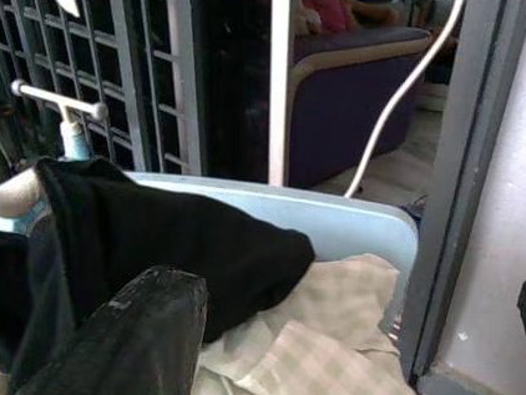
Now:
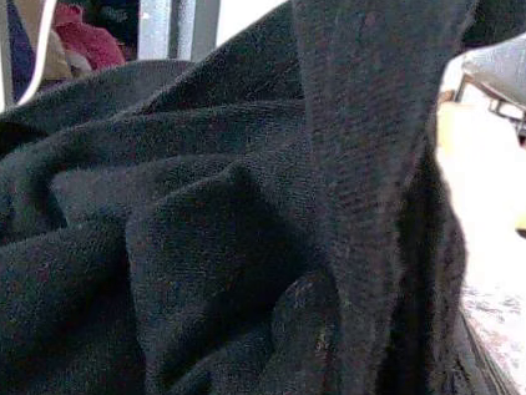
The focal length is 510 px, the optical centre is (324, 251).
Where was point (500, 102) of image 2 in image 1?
out of view
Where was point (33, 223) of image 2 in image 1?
out of view
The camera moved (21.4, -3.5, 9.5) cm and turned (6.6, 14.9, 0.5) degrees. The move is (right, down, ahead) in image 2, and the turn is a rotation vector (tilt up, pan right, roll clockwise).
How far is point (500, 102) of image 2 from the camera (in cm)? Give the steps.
Match in image 1: out of view, so can't triangulate
Depth by eye ~ 37.6 cm
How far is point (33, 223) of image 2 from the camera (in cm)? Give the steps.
Match in image 1: out of view, so can't triangulate
Depth by eye ~ 11.3 cm
